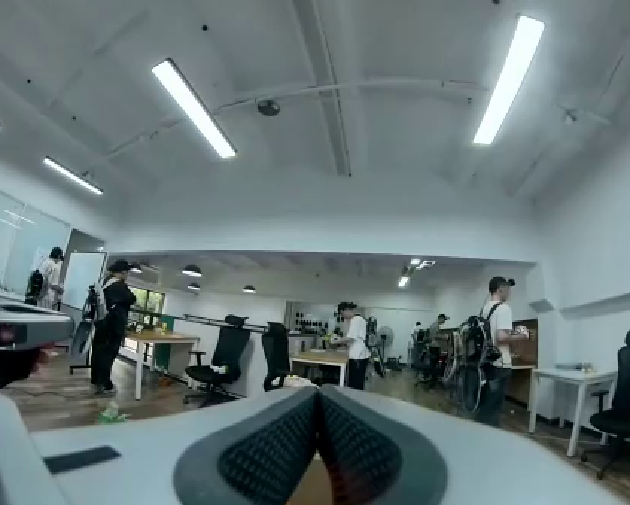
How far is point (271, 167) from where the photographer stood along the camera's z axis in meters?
3.641

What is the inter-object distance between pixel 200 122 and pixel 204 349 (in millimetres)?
2835

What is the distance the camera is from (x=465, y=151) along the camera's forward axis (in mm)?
2444

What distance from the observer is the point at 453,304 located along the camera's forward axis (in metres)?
4.646

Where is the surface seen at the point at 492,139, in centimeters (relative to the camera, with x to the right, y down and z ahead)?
(158.9, -107.1, 163.4)

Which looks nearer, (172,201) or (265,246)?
(265,246)

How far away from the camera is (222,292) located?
18.742ft

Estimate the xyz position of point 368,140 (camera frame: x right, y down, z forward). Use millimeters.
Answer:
(695, -1486, 2806)

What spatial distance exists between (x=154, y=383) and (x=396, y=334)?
15.890ft

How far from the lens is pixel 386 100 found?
86.91 inches

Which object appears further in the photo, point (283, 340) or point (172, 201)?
point (172, 201)

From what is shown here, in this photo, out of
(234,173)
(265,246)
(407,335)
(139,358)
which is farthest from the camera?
(407,335)

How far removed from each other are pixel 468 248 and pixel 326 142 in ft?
7.480

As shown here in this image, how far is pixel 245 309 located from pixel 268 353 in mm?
3366

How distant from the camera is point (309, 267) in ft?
18.034

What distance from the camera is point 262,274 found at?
566.7cm

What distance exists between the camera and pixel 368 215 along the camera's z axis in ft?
9.970

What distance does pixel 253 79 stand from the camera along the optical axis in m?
2.195

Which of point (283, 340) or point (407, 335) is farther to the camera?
point (407, 335)

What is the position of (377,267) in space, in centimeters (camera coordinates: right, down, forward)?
(149.4, 34.3, 523.8)

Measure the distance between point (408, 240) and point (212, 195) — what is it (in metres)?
3.342

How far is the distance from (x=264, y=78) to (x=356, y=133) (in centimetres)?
122.6

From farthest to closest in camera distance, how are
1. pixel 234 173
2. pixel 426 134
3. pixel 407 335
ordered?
pixel 407 335
pixel 234 173
pixel 426 134
